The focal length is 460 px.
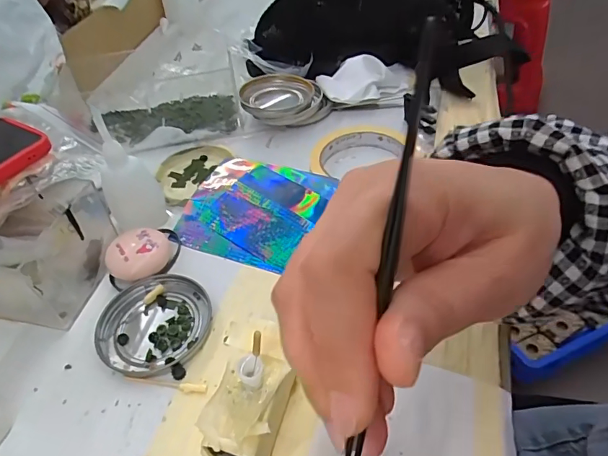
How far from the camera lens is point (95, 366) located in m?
0.30

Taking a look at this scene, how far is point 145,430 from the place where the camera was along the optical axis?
0.27 meters

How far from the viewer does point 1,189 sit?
345 millimetres

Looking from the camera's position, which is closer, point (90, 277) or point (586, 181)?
point (586, 181)

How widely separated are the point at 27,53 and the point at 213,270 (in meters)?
0.30

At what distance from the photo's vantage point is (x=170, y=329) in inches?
12.51

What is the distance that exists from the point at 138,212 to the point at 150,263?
0.173 feet

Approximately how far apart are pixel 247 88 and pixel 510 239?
42.2cm

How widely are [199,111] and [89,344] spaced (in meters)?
0.30

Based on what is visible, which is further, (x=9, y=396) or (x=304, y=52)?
(x=304, y=52)

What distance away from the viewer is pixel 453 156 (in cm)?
22.3

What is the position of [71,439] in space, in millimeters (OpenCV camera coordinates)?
(-141, 128, 273)

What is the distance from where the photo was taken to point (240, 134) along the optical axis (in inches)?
19.06

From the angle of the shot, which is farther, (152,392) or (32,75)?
(32,75)

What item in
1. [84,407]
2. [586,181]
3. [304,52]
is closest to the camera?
[586,181]

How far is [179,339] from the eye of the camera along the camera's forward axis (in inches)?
12.35

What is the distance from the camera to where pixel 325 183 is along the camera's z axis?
0.40m

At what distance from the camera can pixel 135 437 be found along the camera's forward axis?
0.891ft

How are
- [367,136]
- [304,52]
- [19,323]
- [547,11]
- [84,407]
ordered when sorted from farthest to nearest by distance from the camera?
[547,11] → [304,52] → [367,136] → [19,323] → [84,407]

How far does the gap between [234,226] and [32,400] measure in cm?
18.7

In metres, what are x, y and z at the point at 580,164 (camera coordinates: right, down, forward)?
(0.112, -0.026, 0.188)

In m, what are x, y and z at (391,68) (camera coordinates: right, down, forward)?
(0.103, -0.186, 0.537)

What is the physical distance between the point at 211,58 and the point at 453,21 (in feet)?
0.96
